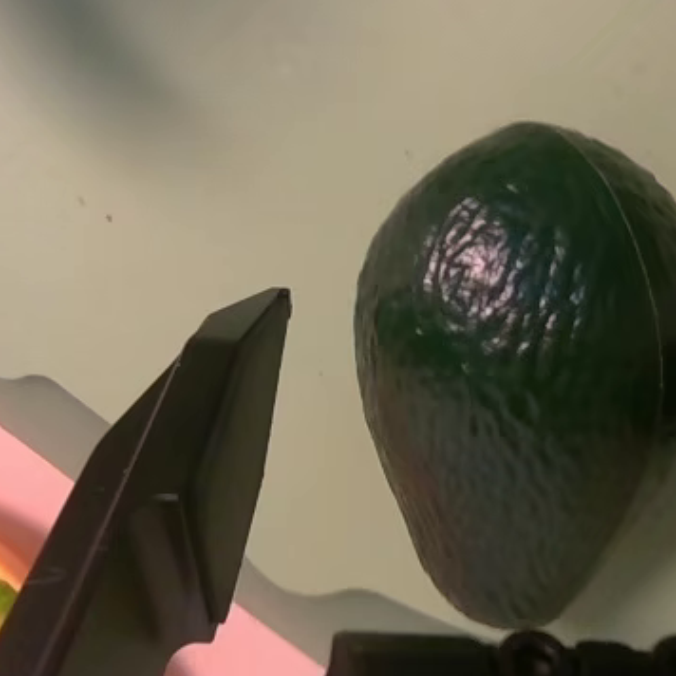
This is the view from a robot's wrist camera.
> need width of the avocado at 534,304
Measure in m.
About 0.057 m
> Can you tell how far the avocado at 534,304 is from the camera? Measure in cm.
About 10.2 cm
